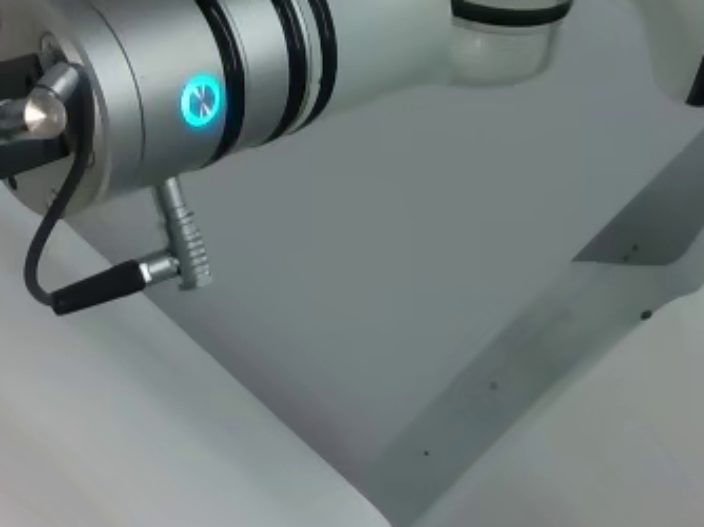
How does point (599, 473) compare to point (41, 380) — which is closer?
point (41, 380)

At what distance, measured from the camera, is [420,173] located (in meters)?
0.76

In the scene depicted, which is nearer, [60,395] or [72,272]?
[60,395]

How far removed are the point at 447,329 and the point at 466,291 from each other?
0.03 m

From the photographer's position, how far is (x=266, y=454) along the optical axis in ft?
2.26

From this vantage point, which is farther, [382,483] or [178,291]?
[382,483]

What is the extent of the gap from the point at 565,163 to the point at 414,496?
1.42 metres

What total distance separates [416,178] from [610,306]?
1.34m

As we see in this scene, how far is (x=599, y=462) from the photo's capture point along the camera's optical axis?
219.5 cm

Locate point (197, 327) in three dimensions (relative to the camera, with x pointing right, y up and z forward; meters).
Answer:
(-0.094, -0.039, 0.777)

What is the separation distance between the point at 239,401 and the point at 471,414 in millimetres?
1378

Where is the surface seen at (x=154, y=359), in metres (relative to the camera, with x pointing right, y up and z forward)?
(-0.104, -0.051, 0.675)

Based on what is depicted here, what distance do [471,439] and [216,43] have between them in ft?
5.83

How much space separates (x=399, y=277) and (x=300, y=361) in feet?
0.26

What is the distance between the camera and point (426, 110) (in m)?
0.75

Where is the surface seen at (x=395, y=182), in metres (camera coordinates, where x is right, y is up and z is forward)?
(0.025, 0.048, 0.758)

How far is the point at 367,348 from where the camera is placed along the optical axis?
780mm

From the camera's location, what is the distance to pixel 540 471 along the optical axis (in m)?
2.20

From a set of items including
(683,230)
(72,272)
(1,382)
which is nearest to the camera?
(1,382)

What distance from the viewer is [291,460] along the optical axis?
71.5 centimetres

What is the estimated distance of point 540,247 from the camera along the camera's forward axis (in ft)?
2.51

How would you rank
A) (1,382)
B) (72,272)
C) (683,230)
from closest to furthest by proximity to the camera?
(1,382) < (72,272) < (683,230)

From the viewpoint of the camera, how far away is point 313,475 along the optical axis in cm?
72.5
